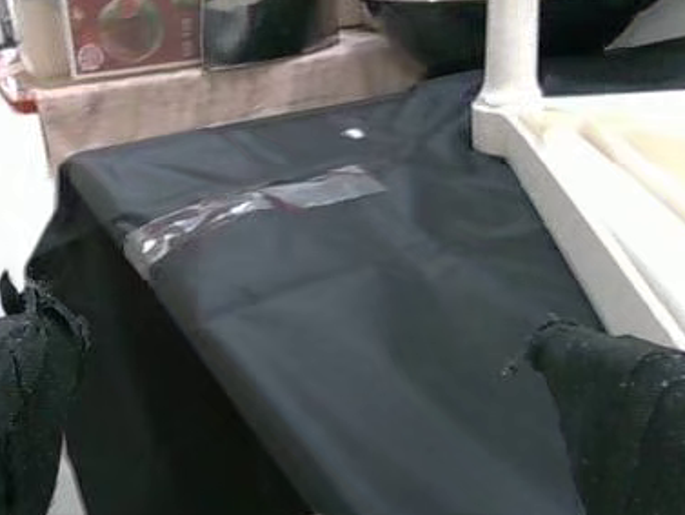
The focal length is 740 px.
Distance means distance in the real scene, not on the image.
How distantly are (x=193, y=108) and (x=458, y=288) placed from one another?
0.70 meters

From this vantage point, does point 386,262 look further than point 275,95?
No

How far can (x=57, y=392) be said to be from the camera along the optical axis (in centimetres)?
9.4

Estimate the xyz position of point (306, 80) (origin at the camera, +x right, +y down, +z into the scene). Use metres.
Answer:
(-0.052, -0.251, 1.061)

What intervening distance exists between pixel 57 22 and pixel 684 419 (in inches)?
38.65

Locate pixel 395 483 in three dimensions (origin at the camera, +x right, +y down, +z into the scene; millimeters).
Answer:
(17, 75, 250)

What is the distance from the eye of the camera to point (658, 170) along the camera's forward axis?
1.517ft

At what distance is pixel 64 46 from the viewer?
0.93 m

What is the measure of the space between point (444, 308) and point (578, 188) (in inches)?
4.41

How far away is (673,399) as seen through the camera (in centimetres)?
7.9

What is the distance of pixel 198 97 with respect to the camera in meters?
0.99

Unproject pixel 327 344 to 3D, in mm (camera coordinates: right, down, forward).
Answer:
(-7, 39, 329)

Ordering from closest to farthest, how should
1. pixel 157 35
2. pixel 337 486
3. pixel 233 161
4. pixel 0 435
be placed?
1. pixel 0 435
2. pixel 337 486
3. pixel 233 161
4. pixel 157 35

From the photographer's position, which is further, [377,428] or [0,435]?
[377,428]

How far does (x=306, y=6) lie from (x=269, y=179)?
62.0cm

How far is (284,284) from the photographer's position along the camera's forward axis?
385 mm

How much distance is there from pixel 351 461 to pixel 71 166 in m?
0.45

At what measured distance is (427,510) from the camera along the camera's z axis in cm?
23.9

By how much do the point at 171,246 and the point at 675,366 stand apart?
37.7 cm

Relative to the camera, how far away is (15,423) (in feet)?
0.26

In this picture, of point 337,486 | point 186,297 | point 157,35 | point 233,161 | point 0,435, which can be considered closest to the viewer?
point 0,435

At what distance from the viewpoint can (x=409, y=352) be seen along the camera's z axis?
0.32 m

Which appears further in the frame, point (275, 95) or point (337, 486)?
point (275, 95)
